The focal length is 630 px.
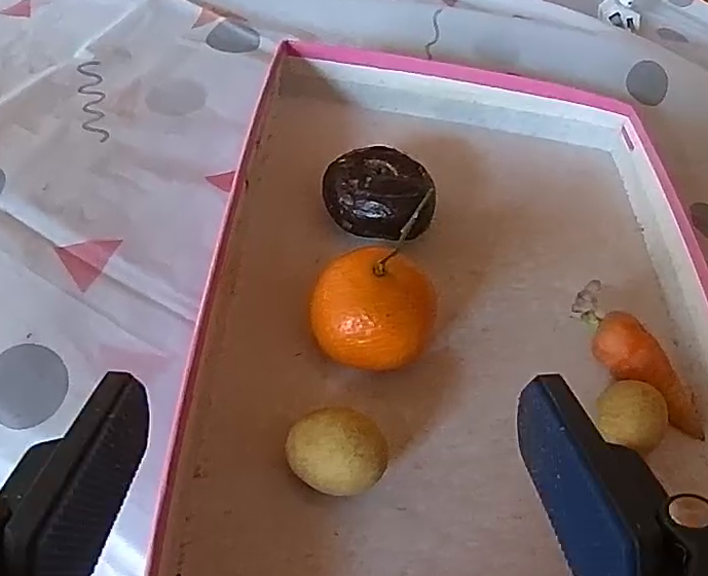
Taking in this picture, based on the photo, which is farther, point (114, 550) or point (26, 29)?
point (26, 29)

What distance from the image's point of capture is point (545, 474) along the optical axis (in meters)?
0.102

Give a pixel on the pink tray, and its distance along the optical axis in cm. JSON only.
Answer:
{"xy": [251, 387], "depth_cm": 20.1}

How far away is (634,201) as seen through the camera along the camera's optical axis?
0.947 ft

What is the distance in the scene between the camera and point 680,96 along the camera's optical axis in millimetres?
367

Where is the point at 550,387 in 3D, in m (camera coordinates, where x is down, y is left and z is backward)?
(0.018, -0.035, -0.110)

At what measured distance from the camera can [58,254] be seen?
0.221m

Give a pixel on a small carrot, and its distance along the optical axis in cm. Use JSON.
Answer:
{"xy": [644, 365], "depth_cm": 21.3}

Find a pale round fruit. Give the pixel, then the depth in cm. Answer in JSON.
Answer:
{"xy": [336, 452], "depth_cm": 17.0}

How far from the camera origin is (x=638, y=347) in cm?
21.5

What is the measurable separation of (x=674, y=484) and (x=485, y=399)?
0.258ft

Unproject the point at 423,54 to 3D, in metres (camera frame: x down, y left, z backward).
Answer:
(-0.138, -0.042, -0.356)

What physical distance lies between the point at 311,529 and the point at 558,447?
0.100 meters

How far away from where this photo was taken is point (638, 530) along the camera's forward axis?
0.074m

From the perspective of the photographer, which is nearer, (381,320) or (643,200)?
(381,320)

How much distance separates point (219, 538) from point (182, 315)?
3.20 inches

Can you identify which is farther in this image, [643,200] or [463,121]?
[463,121]

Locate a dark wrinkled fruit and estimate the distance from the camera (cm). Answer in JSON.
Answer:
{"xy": [377, 192], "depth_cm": 23.4}

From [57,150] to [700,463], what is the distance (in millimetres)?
296

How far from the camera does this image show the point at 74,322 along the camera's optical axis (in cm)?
20.5

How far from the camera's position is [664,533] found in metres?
0.074
